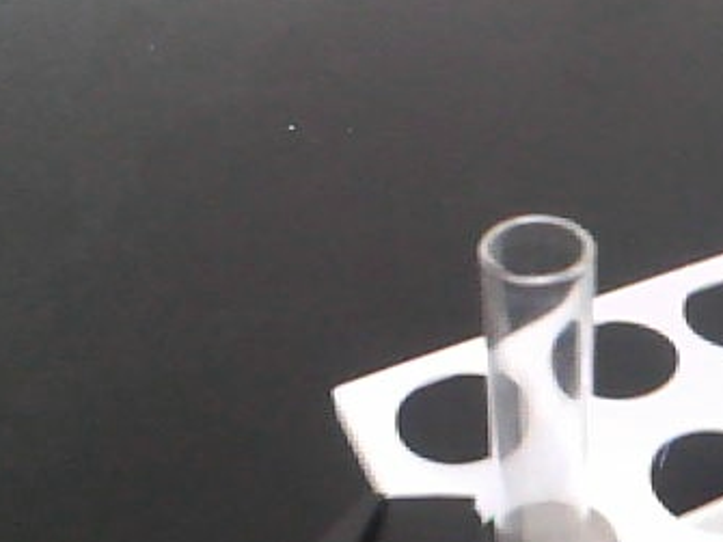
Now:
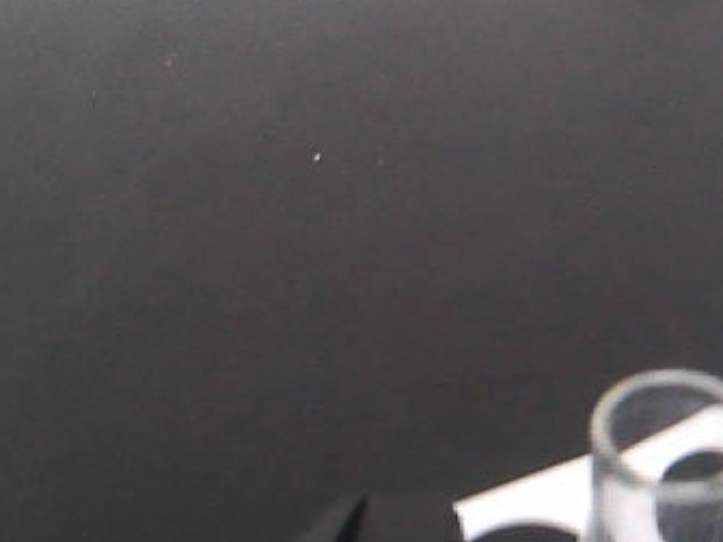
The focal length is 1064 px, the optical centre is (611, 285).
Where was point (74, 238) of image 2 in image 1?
[75, 204]
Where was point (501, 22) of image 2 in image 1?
[458, 2]
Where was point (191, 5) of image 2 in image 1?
out of view
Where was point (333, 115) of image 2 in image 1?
[304, 90]
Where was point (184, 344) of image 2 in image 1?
[179, 290]
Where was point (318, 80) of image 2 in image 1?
[290, 60]
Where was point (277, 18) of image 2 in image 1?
[250, 4]
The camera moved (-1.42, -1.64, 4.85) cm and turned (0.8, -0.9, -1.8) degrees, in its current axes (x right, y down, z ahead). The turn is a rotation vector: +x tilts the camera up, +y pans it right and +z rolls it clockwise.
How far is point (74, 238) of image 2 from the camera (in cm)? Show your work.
Match in image 1: (75, 204)
Lens distortion: small
With the camera's turn undone = (75, 204) rotated by (-0.8, 0.9, 1.8) degrees = (99, 203)
Shift in y = 203 - 238 = -35 px
Pixels from centre = 203 - 285 = -82 px
Depth = (focal length × move down - pixels from centre × move ahead) / shift = (1064 × (-1.64) - (-82) × 4.85) / (-35) = (-1744.96 - (-397.7)) / (-35) = -1347.26 / (-35) = 38.5 cm
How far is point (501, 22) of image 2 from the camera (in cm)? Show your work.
Match in image 1: (458, 2)
Lens distortion: small
With the camera's turn undone = (458, 2) rotated by (-0.8, 0.9, 1.8) degrees = (484, 14)
Shift in x = 484 - 501 = -17 px
Pixels from centre = 484 - 611 = -127 px
Depth = (focal length × move right - pixels from centre × move ahead) / shift = (1064 × (-1.42) - (-127) × 4.85) / (-17) = (-1510.88 - (-615.95)) / (-17) = -894.93 / (-17) = 52.6 cm
